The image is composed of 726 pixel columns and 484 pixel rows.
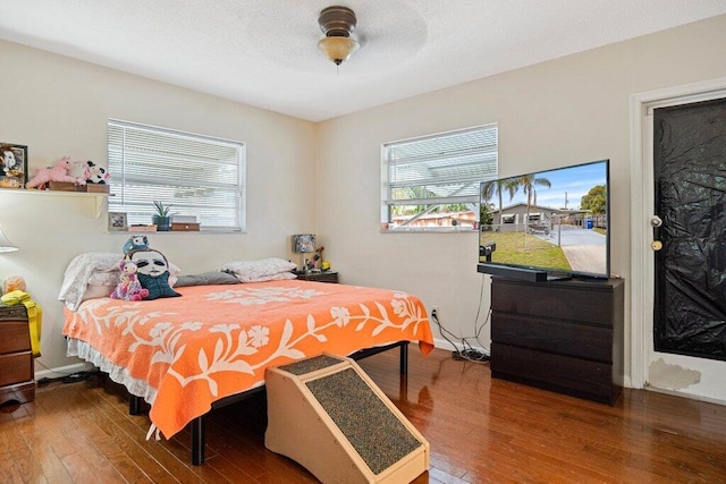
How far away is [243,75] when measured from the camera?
3.56 m

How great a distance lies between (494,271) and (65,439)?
111 inches

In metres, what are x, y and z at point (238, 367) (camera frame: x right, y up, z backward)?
(-0.59, -0.60, -1.97)

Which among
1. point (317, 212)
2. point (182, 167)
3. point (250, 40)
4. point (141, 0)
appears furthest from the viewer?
point (317, 212)

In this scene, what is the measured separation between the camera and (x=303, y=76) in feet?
11.8

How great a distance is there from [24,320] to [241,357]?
5.52ft

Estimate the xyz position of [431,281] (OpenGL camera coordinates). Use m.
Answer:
(0.67, -0.39, -4.03)

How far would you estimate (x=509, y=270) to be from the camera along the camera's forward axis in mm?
2977

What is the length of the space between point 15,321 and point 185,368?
1.58m

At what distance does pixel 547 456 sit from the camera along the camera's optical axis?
6.51 ft

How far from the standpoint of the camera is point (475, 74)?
357 cm

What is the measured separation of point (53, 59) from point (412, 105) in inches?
119

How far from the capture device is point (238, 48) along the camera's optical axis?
9.98 feet

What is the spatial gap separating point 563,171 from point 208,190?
10.6 feet

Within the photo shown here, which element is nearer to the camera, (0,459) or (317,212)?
(0,459)

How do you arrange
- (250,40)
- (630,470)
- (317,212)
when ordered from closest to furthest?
1. (630,470)
2. (250,40)
3. (317,212)

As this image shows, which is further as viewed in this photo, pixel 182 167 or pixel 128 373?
pixel 182 167

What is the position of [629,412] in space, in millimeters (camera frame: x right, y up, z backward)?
(1601, -1024, -2490)

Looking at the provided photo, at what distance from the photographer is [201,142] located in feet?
13.5

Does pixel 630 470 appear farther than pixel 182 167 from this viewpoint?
No

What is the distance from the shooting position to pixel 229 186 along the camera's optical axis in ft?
14.2

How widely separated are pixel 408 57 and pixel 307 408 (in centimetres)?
232

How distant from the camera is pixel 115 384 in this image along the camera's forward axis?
2.98 metres
